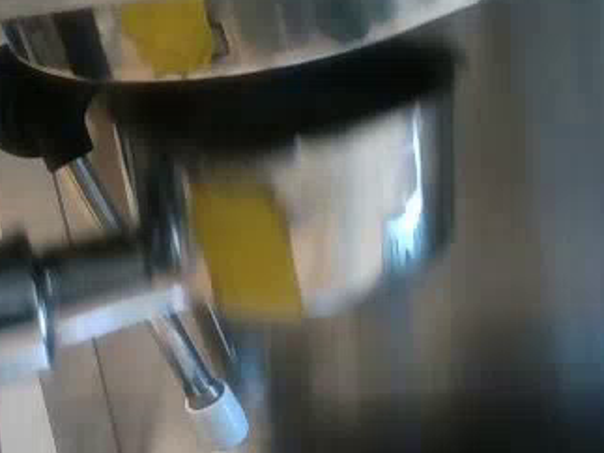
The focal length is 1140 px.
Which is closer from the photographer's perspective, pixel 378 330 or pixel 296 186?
pixel 296 186

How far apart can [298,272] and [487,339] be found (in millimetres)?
87

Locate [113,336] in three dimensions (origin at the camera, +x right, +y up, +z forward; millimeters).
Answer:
(-50, -29, 303)

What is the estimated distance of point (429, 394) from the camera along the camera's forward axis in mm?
294

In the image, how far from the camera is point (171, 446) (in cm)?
31.8

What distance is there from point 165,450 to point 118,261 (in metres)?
0.11

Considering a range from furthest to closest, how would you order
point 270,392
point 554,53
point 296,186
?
point 270,392, point 554,53, point 296,186

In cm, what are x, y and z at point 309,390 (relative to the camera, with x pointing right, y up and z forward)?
(0.2, -4.3, 29.9)

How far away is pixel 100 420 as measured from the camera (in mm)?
320

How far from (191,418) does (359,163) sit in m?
0.13

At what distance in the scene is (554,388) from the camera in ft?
0.94

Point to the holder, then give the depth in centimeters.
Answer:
(328, 203), 20.6 centimeters

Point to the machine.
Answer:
(571, 296)

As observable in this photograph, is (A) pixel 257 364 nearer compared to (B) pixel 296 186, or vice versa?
(B) pixel 296 186

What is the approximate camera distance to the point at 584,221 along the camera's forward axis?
10.44 inches

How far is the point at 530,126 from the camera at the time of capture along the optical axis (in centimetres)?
25.6

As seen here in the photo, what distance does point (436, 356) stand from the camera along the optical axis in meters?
0.29

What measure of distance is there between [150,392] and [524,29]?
0.14 metres

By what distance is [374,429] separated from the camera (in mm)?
302
